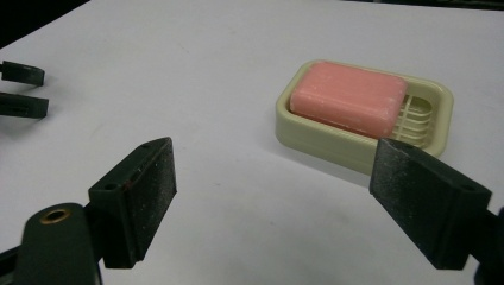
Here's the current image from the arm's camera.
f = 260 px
The depth at the rectangular pink soap bar at column 347, row 100 is 0.186 m.
In the real world, the longest dimension of the rectangular pink soap bar at column 347, row 100 is about 0.074 m.
From where the picture was taken, the cream soap dish at column 433, row 99 is about 0.202 m away.
